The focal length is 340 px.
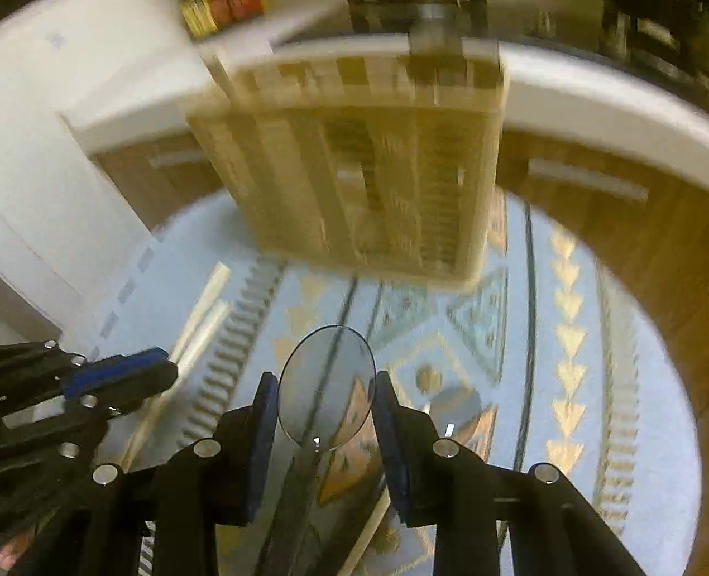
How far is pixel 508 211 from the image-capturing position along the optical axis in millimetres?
280

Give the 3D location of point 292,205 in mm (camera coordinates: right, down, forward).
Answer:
(-41, -55, 223)

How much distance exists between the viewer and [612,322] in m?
0.208

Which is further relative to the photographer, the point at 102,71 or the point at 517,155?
the point at 102,71

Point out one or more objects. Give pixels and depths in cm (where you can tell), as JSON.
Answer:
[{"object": "clear plastic spoon", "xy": [327, 385]}, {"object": "mat", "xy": [457, 405], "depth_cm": 20.1}]

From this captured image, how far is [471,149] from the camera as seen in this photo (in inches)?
5.71

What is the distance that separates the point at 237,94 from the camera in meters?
0.222

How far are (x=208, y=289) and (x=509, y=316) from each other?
24.8 cm

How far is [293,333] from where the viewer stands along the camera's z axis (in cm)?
24.9

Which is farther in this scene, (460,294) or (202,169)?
(202,169)

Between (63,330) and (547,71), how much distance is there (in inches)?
28.92

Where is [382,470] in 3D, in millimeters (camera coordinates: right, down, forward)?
(19, 110, 186)

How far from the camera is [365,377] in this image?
0.128 metres

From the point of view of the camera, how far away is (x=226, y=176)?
221 millimetres

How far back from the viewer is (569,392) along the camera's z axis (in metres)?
0.190

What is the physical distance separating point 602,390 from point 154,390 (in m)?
0.275

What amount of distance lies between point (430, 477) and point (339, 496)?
13.6 cm
